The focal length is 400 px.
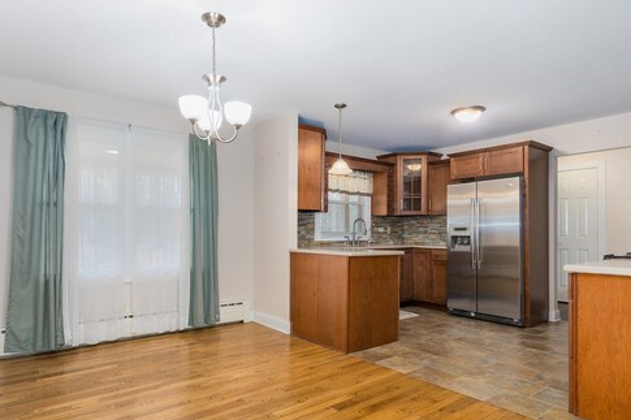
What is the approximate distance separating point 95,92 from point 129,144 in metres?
0.58

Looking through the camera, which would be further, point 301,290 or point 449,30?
point 301,290

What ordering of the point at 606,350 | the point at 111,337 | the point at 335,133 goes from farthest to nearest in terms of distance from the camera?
the point at 335,133
the point at 111,337
the point at 606,350

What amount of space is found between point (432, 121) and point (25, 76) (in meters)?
4.31

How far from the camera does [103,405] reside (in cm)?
247

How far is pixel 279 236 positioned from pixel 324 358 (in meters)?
1.58

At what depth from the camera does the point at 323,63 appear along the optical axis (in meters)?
3.32

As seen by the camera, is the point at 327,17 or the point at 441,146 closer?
the point at 327,17

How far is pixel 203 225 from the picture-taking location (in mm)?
4491

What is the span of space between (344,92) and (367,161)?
2.23 metres

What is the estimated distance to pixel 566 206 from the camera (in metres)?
7.01

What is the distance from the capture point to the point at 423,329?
15.5 ft

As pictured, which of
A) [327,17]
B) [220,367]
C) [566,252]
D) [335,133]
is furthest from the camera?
[566,252]

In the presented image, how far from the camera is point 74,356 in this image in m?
3.43

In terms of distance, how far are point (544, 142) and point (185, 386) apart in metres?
5.22

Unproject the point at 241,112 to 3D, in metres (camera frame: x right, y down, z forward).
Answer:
(-0.49, -0.63, 2.61)

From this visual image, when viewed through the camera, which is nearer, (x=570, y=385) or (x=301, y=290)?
(x=570, y=385)

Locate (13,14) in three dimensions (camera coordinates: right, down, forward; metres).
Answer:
(-1.94, -1.25, 2.50)

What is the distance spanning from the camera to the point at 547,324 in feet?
17.1

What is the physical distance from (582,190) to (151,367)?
23.0 ft

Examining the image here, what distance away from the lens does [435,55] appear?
10.6 feet

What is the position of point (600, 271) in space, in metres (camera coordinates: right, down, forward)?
(1.46, 0.32, 2.13)

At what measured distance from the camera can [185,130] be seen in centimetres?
451
